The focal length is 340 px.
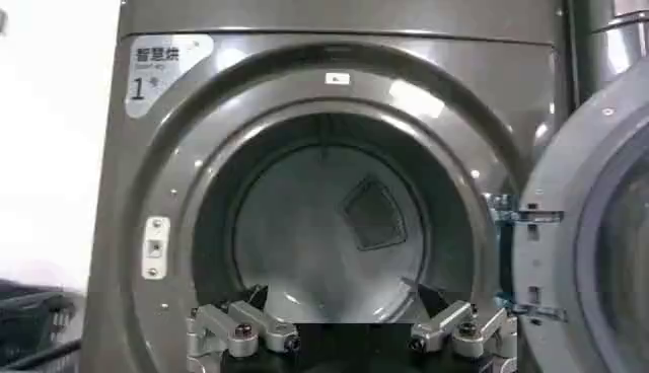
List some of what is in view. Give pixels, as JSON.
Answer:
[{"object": "grey drum wall", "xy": [325, 233]}]

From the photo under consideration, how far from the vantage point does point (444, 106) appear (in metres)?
0.166

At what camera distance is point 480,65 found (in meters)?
0.162

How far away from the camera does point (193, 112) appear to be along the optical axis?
0.161m

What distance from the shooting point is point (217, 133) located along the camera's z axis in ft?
0.538

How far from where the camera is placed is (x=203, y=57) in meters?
0.161

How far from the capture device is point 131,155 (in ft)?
0.440
